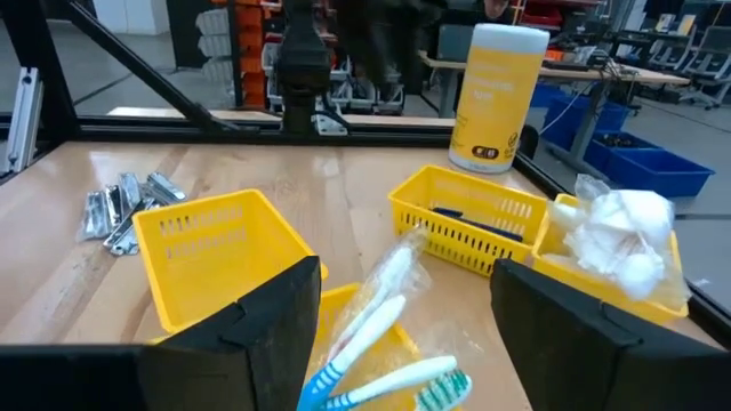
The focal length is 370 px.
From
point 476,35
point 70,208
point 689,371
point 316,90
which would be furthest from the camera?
point 316,90

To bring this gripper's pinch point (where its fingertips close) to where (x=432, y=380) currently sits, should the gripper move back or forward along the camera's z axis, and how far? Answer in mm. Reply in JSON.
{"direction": "forward", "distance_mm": 87}

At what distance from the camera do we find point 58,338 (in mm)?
272

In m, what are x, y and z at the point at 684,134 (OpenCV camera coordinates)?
(3.041, -0.708, 3.513)

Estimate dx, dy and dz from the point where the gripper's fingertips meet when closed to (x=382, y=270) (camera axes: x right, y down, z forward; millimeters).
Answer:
(-1, 24, 144)

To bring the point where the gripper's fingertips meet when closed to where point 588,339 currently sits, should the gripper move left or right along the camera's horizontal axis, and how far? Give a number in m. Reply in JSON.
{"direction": "right", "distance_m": 0.028}

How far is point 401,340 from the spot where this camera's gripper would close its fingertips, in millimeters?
131

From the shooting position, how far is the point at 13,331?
27.4 centimetres

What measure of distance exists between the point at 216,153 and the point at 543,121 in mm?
3397

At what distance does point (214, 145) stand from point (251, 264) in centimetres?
32.5

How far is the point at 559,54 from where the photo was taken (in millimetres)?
2371

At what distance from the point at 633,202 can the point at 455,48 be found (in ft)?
6.61

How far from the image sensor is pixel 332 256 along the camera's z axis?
0.39 m

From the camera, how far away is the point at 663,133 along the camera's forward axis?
3486mm

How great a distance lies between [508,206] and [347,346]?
0.29 metres

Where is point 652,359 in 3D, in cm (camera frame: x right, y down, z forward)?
(4.1, 2.2, 5.3)

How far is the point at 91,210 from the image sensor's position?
40.3cm

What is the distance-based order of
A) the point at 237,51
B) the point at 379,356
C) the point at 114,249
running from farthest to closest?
the point at 237,51, the point at 114,249, the point at 379,356

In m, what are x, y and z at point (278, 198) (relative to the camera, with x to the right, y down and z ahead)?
(-0.117, -0.013, 0.481)

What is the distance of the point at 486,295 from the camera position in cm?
35.8

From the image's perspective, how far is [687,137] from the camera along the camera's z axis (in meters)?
3.44

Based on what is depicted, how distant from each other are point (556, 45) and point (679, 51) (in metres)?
3.17

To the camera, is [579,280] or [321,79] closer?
[579,280]

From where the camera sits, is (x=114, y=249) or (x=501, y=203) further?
(x=501, y=203)

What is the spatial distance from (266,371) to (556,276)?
307 mm

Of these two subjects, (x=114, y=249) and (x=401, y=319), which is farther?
(x=114, y=249)

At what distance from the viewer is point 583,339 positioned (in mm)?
66
